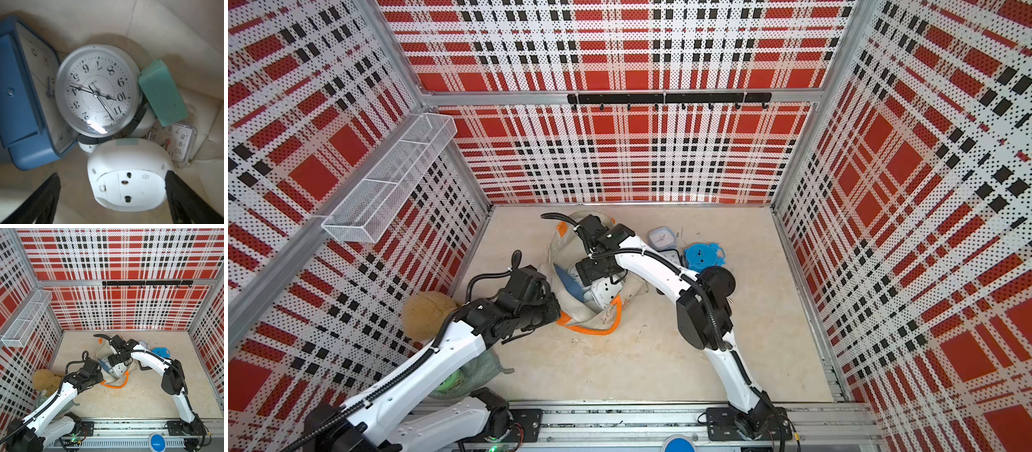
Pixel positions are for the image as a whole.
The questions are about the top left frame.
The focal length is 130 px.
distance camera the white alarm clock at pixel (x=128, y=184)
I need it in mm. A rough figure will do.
129 millimetres
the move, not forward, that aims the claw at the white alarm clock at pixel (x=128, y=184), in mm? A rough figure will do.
17 millimetres right, then 34 millimetres down
